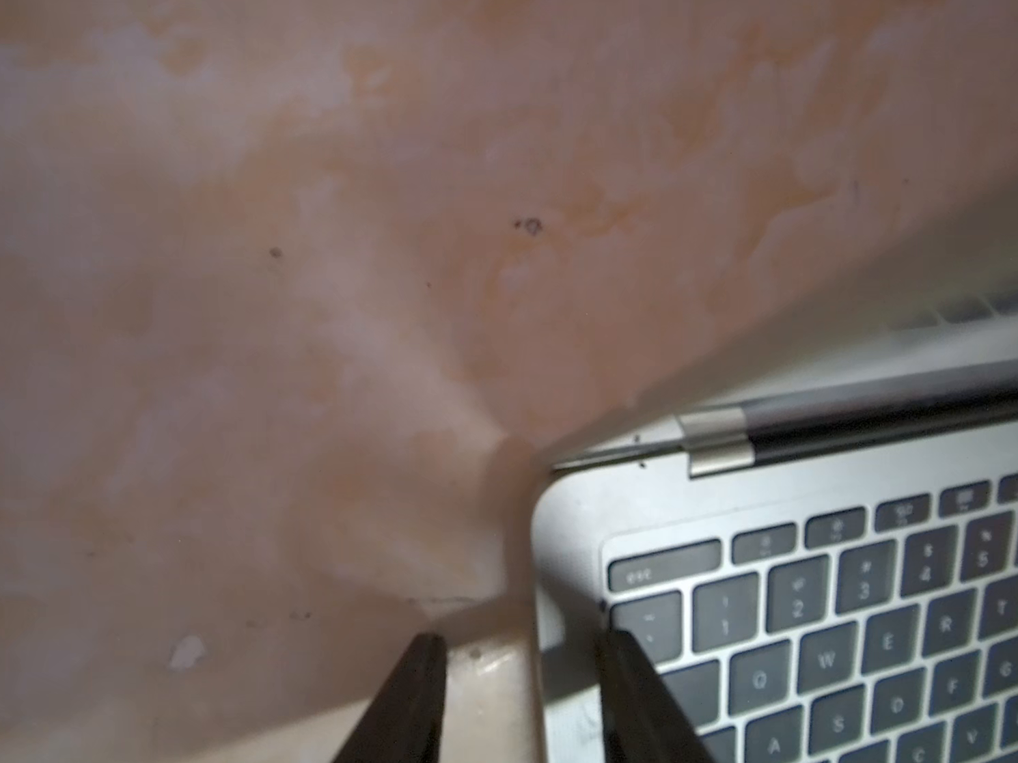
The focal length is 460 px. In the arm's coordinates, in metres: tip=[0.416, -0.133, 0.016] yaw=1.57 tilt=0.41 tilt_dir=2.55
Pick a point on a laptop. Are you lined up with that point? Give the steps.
Laptop: at (865, 533)
Going straight down, the gripper lands at: (507, 640)
Offset right in the picture: about 0.084 m
Offset up in the picture: about 0.018 m
Picture right, in the arm's axes = (cos(yaw), sin(yaw)) = (cos(1.57), sin(1.57)) = (0.001, 1.000)
Picture up, in the arm's axes = (-sin(yaw), cos(yaw)) = (-1.000, 0.001)
Move = offset right * picture right + offset up * picture up = 0.084 * (0.001, 1.000) + 0.018 * (-1.000, 0.001) = (-0.018, 0.084) m
Goal = tip + move = (0.416, -0.133) + (-0.018, 0.084) = (0.398, -0.049) m
Distance to move = sqrt((-0.018)^2 + 0.084^2) = 0.086 m
Lined up (within 0.02 m)? 0.086 >= 0.02, so no
